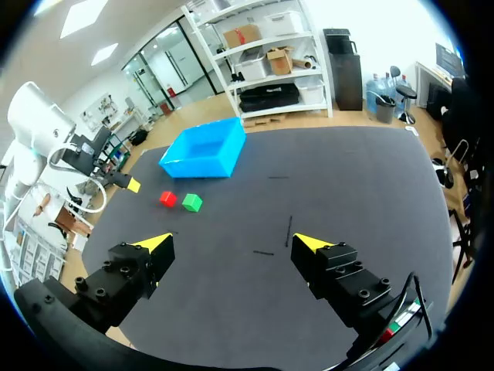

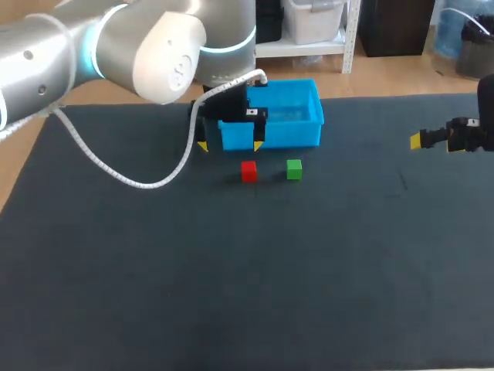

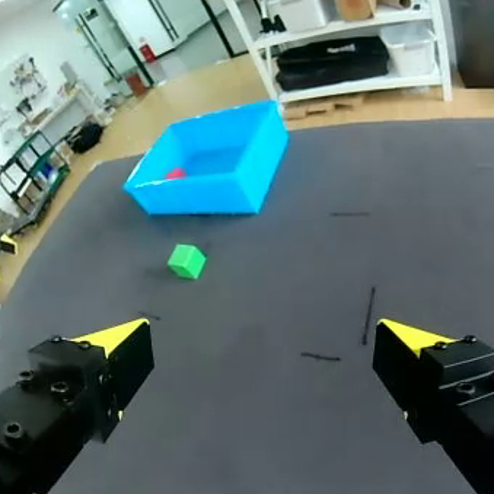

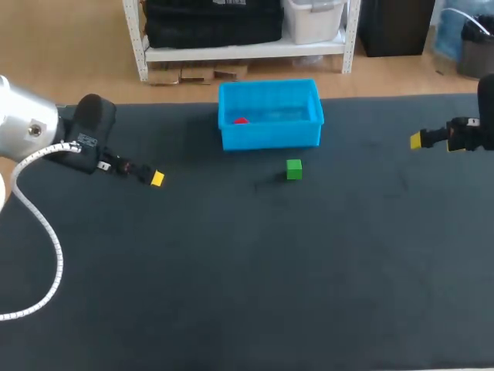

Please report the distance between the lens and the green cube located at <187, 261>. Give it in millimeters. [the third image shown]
358 mm

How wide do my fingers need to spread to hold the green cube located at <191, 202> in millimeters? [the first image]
46 mm

